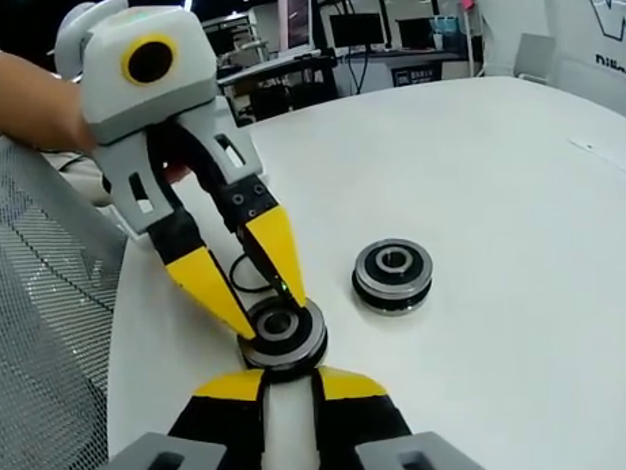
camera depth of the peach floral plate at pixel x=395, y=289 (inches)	Not found
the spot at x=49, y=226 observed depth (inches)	7.7
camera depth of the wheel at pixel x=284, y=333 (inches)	4.8
